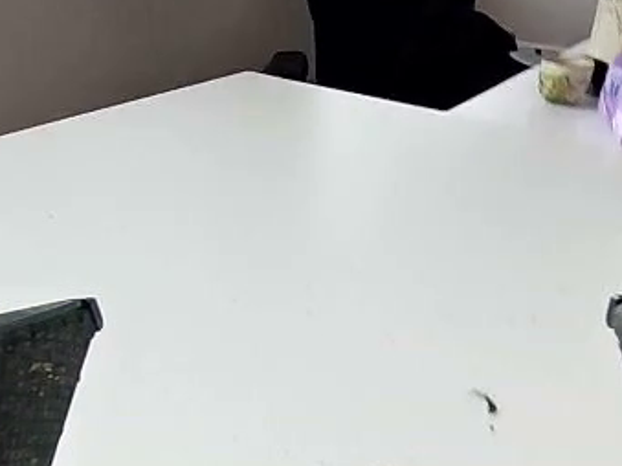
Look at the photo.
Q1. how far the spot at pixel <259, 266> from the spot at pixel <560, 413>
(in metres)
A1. 0.174 m

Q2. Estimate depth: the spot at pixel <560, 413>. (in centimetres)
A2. 21.8 cm

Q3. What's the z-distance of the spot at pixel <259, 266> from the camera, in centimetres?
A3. 31.9 cm

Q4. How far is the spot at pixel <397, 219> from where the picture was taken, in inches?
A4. 14.6 in

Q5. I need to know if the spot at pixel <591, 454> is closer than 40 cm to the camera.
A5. Yes

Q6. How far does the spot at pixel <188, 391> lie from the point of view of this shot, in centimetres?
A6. 23.3 cm

